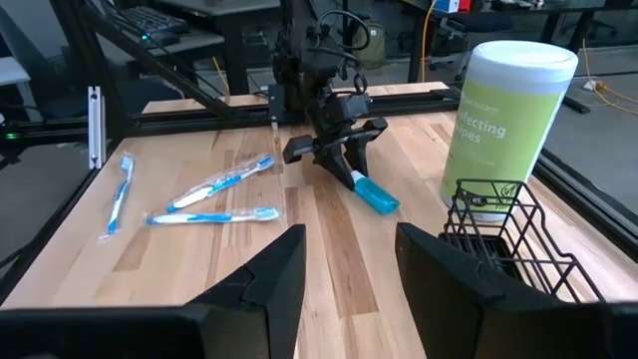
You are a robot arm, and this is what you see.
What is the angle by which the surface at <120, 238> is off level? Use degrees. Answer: 0°
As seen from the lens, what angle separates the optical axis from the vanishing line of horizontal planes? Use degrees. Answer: 37°
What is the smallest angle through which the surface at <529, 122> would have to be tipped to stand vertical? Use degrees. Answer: 1°
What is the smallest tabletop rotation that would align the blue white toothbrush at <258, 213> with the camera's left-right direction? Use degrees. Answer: 1°
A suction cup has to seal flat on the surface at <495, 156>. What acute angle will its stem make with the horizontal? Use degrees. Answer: 2°
